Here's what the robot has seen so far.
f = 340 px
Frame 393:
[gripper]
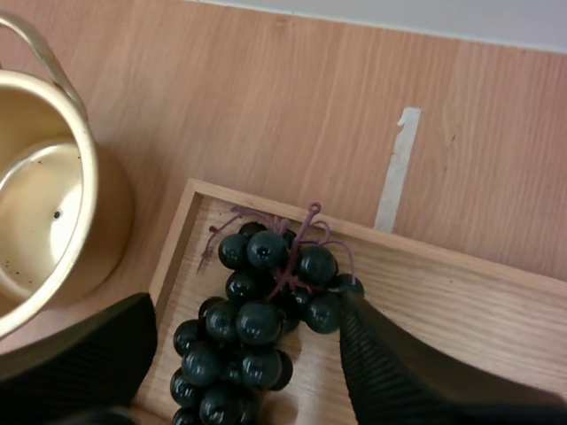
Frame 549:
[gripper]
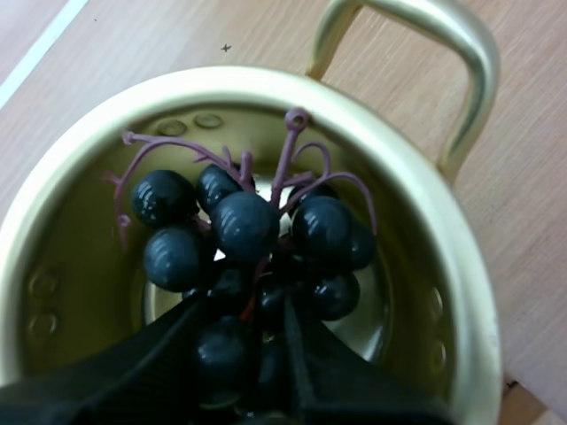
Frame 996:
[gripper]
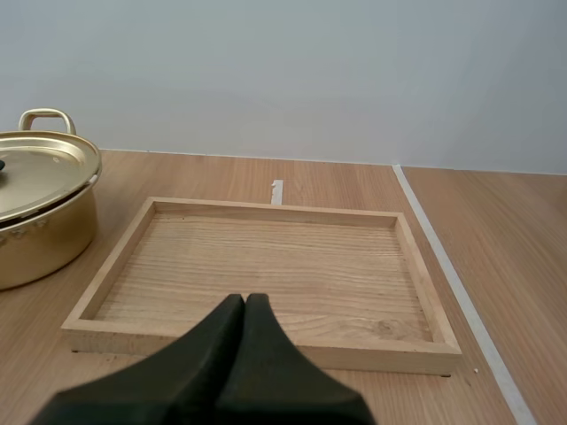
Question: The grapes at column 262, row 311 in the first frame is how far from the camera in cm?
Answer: 16.3

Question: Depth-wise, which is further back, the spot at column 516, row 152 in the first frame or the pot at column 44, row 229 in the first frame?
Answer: pot at column 44, row 229 in the first frame

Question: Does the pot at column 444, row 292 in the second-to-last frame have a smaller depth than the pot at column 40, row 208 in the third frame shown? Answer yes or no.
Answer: yes

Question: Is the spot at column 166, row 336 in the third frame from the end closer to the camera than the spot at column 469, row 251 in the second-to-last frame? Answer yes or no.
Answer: no

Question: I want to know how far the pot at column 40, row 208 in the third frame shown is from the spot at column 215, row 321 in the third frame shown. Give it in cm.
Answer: 21.8

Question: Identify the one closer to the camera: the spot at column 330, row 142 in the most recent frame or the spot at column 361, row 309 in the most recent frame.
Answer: spot at column 361, row 309 in the most recent frame

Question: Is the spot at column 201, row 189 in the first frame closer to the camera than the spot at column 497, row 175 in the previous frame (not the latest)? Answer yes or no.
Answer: no

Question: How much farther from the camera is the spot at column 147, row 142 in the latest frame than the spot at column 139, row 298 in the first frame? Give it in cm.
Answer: 37.0

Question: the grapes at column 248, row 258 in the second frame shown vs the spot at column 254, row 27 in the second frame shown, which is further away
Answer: spot at column 254, row 27 in the second frame shown

